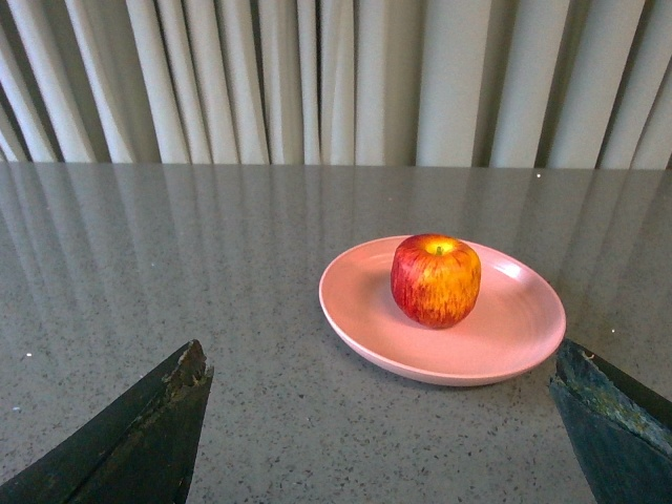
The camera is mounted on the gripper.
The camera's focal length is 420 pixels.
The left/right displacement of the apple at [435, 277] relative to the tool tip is 64 millimetres to the right.
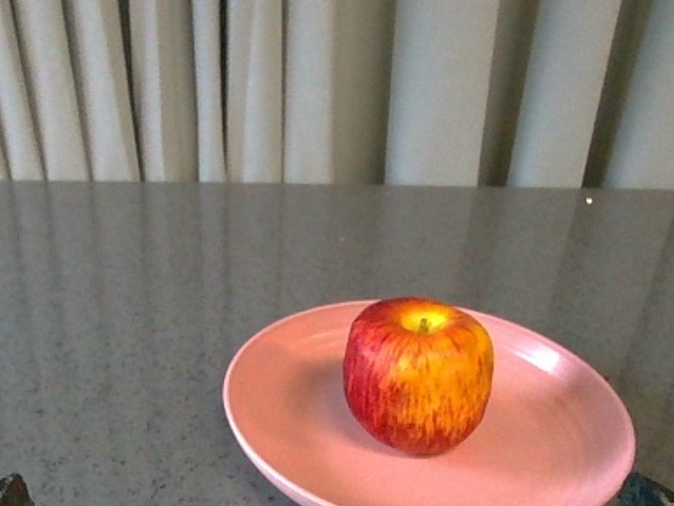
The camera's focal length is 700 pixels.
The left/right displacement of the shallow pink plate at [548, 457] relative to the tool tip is 135 millimetres to the right.
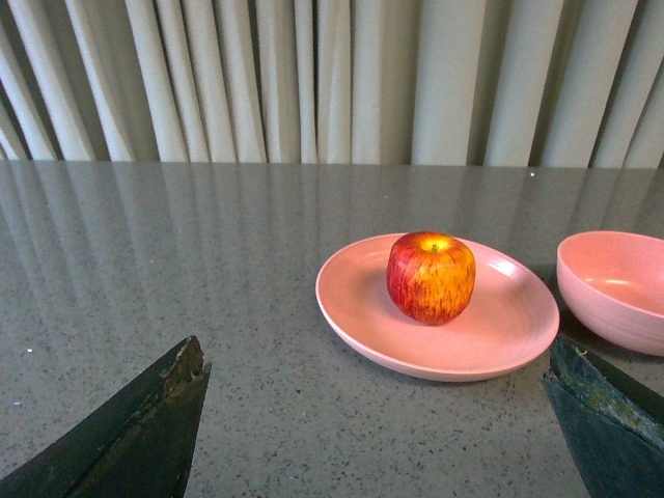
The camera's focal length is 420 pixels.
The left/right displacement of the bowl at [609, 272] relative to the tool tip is 248 millimetres to the right.
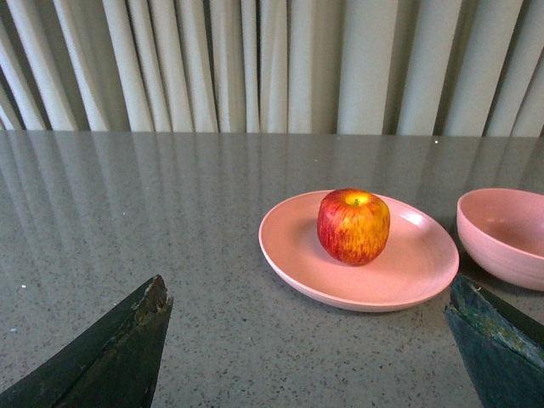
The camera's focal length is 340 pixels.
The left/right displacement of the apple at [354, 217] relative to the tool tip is 65 millimetres to the right.
